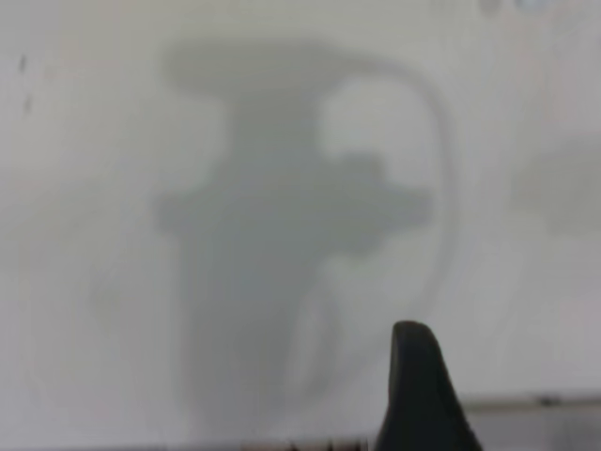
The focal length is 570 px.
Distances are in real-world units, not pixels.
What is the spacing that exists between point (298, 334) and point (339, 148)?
0.12 meters

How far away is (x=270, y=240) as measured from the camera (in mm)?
350

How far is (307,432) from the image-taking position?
0.38m

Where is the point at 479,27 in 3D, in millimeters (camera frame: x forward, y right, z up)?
(329, 98, 116)

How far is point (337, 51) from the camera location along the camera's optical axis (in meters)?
0.33

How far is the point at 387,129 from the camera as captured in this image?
33.8 cm

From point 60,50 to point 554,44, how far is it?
0.917 ft

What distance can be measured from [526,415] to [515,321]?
0.213 ft

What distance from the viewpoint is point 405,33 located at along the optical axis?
1.079 feet

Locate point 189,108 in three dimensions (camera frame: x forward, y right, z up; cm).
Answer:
(33.4, -6.8, 7.2)

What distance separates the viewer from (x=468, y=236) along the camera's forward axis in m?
0.35

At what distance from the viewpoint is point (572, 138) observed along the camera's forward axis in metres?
0.34

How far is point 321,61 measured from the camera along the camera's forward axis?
0.33m

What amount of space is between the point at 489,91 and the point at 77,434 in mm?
331

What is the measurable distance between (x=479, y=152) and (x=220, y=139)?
6.03 inches

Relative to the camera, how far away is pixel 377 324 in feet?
1.19

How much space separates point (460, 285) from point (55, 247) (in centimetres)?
24.7

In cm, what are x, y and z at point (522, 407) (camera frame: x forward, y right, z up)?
(37.4, 13.9, -11.3)
